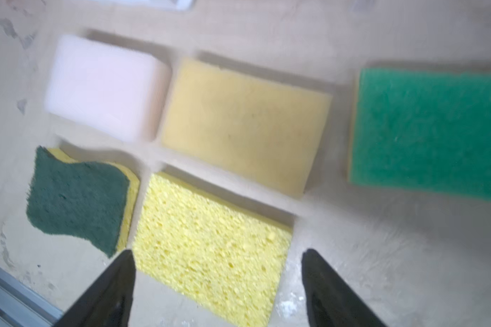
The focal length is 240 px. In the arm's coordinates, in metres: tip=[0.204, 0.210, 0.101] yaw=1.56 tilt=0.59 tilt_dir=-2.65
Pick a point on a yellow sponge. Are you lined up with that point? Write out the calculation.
Yellow sponge: at (207, 247)
Going straight down, the gripper lands at: (259, 205)
Error right in the picture ~ -0.040 m
Error up in the picture ~ -0.030 m
Picture right, in the arm's axes = (cos(yaw), sin(yaw)) = (cos(1.56), sin(1.56)) = (0.011, 1.000)
Picture up, in the arm's axes = (-sin(yaw), cos(yaw)) = (-1.000, 0.011)
Move = error right * picture right + error up * picture up = -0.040 * (0.011, 1.000) + (-0.030) * (-1.000, 0.011) = (0.030, -0.040) m
Target = tip + move = (0.204, 0.210) + (0.030, -0.040) = (0.234, 0.170) m
Distance to move = sqrt(0.030**2 + (-0.040)**2) = 0.050 m
Lined up (within 0.02 m)? 0.050 >= 0.02, so no
